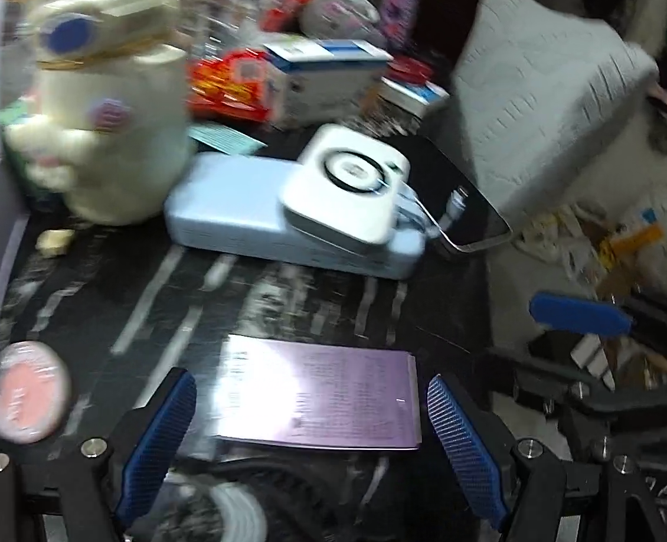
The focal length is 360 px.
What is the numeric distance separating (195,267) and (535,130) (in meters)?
0.317

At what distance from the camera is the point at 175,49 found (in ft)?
0.487

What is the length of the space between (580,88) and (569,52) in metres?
0.163

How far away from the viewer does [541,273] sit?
1.333m

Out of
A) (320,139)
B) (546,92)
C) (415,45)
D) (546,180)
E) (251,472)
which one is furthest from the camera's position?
(415,45)

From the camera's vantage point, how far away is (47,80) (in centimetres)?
12.2

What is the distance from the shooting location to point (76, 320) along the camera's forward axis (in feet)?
0.545

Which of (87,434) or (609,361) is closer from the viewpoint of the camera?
(87,434)

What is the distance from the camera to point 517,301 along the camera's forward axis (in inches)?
47.47

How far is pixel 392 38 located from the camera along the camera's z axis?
0.505 metres

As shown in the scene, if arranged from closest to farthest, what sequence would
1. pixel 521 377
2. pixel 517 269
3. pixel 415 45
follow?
pixel 521 377 < pixel 415 45 < pixel 517 269

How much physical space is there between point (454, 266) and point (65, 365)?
0.822 feet

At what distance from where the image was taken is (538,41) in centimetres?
35.1

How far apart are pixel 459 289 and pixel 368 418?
11.7 cm

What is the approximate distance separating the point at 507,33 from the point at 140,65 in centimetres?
51.5

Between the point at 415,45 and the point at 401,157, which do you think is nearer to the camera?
the point at 401,157

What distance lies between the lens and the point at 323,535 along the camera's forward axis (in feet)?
0.419

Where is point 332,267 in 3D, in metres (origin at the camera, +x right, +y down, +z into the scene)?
(-0.001, -0.002, 0.216)

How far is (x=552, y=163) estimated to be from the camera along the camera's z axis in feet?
0.828

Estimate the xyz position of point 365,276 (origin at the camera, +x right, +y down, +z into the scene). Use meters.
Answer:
(0.019, 0.003, 0.223)

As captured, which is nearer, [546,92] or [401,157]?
[401,157]

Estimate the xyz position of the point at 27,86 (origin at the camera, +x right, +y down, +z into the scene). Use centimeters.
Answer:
(-22.8, -14.3, 17.3)

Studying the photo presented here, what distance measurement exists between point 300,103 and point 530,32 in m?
0.362
